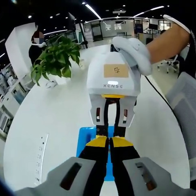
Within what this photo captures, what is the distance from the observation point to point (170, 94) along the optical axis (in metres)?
0.30

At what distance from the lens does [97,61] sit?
0.09 meters

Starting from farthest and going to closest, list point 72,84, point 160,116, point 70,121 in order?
point 72,84 → point 70,121 → point 160,116

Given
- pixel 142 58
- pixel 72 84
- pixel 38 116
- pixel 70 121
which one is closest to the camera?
pixel 142 58

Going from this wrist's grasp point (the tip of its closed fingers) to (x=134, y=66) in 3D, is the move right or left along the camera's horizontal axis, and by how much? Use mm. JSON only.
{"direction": "right", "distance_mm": 23}

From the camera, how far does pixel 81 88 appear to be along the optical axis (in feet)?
1.71

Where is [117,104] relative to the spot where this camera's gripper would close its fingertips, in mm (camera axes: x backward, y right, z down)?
(-39, 18, -48)

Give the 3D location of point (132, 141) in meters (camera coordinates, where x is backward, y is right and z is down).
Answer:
(-0.244, 0.109, 0.147)

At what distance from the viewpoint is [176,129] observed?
0.684 ft

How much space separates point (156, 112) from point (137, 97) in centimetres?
11.9

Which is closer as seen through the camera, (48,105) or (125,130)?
(125,130)

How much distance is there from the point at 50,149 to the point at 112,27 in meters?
6.09

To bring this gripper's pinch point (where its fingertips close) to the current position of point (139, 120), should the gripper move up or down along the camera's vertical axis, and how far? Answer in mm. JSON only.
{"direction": "down", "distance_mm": 26}

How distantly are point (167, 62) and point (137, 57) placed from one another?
2513 mm

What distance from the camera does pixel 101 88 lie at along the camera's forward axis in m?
0.09

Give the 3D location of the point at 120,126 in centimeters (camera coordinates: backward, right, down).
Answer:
(-15.1, 4.1, 5.4)

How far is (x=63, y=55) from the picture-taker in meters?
0.41

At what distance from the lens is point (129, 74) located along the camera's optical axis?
0.08 meters

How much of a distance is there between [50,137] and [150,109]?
0.46m

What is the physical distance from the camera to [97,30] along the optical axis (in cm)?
437.4

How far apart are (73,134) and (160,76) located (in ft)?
6.62

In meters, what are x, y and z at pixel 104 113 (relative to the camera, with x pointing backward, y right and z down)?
(-0.158, 0.011, 0.029)

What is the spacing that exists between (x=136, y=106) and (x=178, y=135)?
22.4 centimetres

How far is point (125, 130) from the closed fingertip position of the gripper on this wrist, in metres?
0.05

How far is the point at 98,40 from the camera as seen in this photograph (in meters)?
4.99

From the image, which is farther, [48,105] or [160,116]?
[48,105]
